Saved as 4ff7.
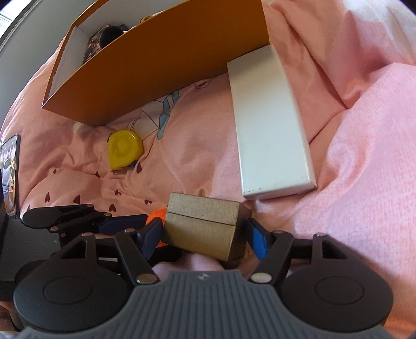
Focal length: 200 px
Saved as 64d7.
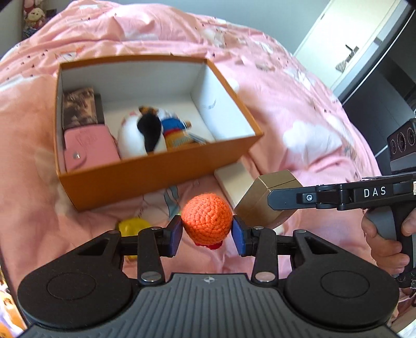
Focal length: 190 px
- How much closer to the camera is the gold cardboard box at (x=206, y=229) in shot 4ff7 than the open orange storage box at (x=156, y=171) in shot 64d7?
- 116 millimetres
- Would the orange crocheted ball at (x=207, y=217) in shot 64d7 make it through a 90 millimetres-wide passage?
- yep
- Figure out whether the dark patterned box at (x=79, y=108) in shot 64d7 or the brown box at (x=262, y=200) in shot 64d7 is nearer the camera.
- the brown box
